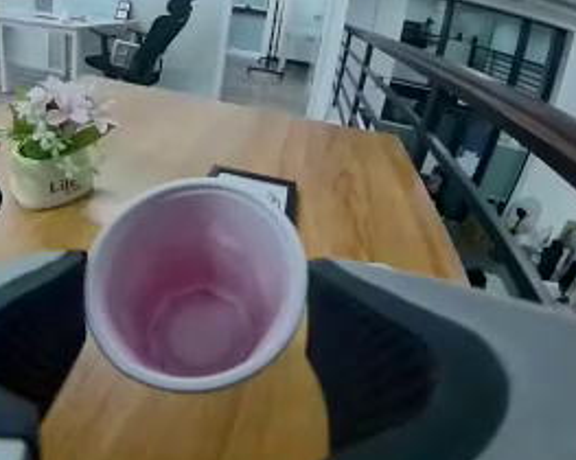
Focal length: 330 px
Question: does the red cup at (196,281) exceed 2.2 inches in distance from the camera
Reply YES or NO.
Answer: YES

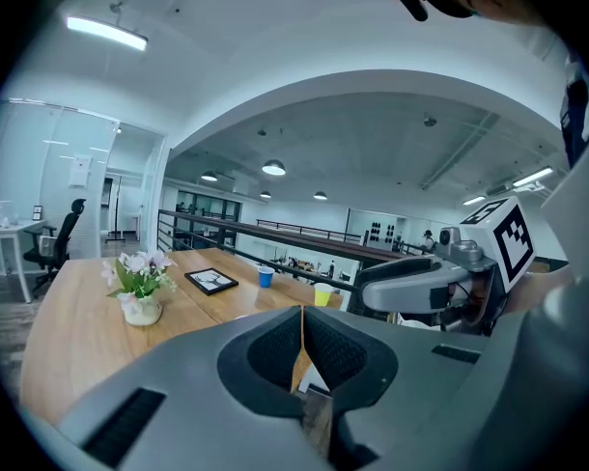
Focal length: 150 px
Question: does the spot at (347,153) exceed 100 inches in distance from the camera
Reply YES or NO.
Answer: YES

